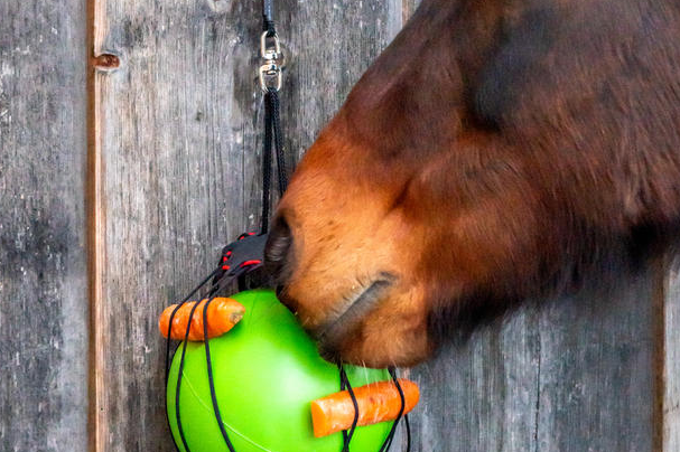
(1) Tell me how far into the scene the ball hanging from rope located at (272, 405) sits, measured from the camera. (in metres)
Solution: around 1.234m
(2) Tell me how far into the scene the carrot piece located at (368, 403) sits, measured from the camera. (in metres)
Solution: around 1.249m
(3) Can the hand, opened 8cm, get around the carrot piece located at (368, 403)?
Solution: yep
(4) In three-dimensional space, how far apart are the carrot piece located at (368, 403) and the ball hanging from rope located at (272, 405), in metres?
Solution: around 0.084m
